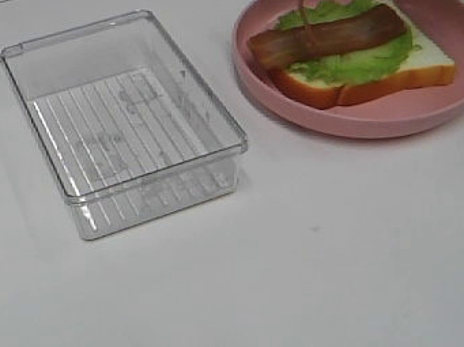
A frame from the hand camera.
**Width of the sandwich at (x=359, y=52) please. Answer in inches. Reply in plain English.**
About 5.5 inches across.

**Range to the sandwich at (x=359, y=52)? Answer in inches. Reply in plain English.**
I'd say 21.6 inches.

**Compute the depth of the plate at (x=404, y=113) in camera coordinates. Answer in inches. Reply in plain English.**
Maybe 21.1 inches.

